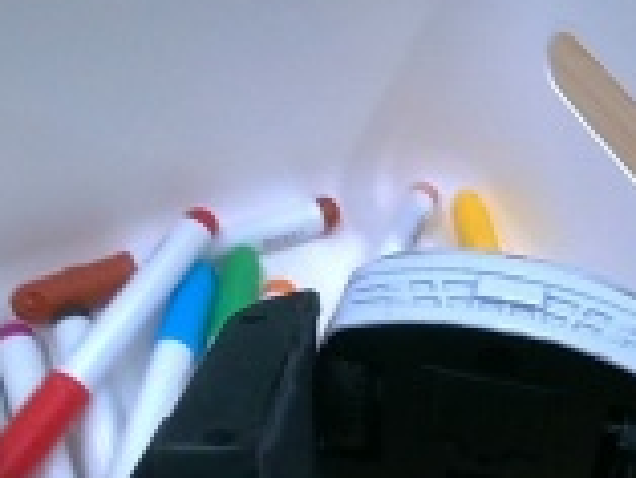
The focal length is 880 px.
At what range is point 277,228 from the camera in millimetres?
370

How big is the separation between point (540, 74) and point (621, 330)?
0.257m

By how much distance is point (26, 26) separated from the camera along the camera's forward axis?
0.284m

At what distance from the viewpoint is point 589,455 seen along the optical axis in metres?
0.092

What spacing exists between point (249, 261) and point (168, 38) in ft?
0.304

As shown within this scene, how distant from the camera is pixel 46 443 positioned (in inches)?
11.47

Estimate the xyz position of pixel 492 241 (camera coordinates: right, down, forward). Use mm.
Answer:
(74, 1, 365)

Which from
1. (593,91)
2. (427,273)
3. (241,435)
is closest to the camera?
(241,435)

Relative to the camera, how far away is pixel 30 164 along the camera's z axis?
321 millimetres

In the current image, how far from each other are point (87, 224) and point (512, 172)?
0.169m

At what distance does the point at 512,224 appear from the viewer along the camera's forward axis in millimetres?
368

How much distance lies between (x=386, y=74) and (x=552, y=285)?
279mm

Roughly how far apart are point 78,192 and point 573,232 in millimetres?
187

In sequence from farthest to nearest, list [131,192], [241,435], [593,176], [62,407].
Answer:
[131,192] → [593,176] → [62,407] → [241,435]

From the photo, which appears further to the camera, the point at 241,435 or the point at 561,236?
the point at 561,236

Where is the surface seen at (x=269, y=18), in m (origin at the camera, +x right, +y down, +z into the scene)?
(-0.016, -0.077, 0.320)

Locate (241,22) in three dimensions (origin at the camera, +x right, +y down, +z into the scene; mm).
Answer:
(-25, -75, 317)

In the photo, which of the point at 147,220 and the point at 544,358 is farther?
the point at 147,220

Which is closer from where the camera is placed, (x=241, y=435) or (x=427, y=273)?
(x=241, y=435)

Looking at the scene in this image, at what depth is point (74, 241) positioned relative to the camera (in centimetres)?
35.5

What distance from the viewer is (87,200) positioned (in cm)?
34.4

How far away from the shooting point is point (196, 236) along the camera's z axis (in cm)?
34.9

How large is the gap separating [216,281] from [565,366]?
0.269 metres
